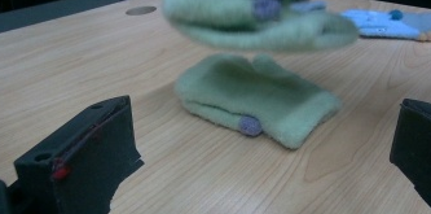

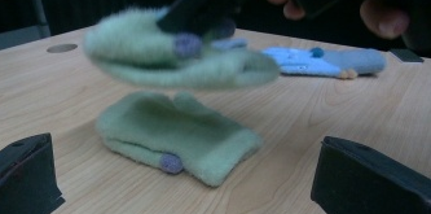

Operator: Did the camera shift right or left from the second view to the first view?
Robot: left
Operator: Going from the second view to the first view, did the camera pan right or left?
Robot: left
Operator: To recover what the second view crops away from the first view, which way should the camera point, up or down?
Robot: down
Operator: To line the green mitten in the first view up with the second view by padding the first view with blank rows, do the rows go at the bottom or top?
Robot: top
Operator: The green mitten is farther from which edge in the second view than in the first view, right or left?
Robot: right
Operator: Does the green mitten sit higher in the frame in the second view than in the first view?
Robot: no
